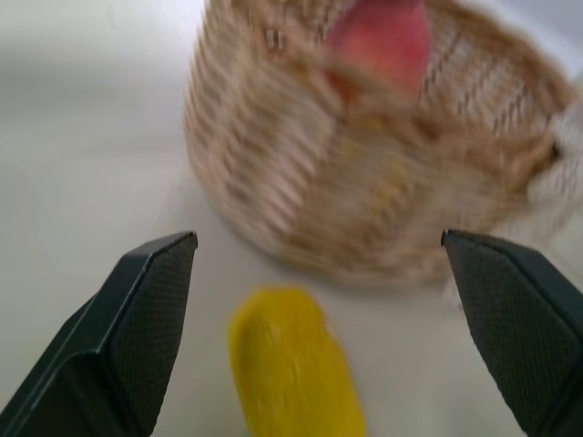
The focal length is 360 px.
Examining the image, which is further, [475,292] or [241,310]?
[241,310]

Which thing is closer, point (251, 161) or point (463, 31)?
point (251, 161)

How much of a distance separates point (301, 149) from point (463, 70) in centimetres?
19.1

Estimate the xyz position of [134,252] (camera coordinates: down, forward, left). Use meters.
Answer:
(0.007, 0.076, 0.032)

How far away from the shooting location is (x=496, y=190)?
13.8 centimetres

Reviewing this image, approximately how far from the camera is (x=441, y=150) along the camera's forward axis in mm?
126

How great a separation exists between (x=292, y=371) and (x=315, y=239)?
59mm

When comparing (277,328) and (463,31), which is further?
(463,31)

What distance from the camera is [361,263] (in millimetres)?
173

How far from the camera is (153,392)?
7.0 cm

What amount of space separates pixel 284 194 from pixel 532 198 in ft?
0.336

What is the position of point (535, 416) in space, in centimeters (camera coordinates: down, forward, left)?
(3.7, 6.6, -4.6)

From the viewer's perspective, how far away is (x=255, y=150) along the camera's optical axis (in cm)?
15.1

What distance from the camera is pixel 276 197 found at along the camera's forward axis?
0.159m

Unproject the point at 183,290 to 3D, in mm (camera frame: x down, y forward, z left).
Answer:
(19, 93, 27)

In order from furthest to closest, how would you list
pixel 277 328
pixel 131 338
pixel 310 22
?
1. pixel 310 22
2. pixel 277 328
3. pixel 131 338

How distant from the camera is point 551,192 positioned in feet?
0.469

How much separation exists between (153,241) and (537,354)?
0.272 ft

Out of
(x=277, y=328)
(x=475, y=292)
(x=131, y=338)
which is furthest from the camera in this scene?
(x=277, y=328)

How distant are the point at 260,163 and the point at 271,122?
0.021m

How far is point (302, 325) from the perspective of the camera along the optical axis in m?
0.141

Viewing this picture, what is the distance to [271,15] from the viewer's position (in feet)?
0.407
